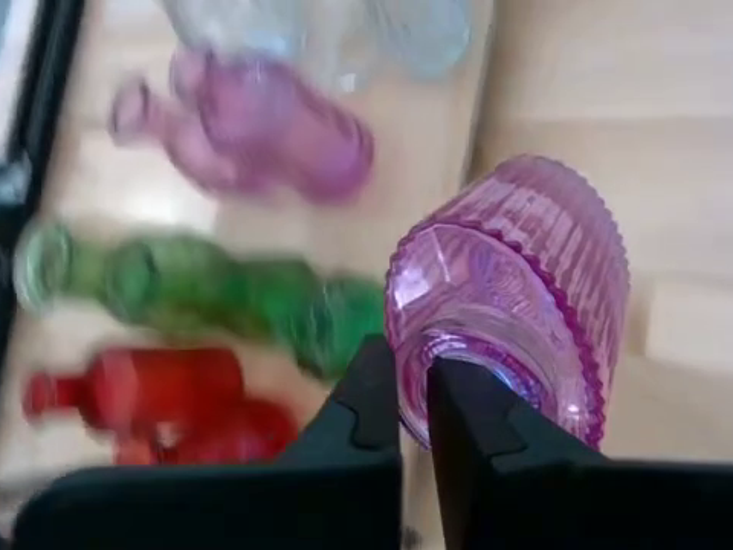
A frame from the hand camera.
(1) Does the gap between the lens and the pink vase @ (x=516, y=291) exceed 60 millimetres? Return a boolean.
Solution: true
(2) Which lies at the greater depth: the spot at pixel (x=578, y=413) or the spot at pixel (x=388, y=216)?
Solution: the spot at pixel (x=388, y=216)
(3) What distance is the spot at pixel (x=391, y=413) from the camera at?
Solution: 69 millimetres
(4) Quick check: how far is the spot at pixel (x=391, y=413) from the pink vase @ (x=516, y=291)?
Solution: 47 millimetres
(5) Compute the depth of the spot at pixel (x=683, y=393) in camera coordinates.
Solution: 266 millimetres
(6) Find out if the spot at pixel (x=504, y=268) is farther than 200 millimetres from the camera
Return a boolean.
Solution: false
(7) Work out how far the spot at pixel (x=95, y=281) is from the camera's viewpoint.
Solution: 271 millimetres
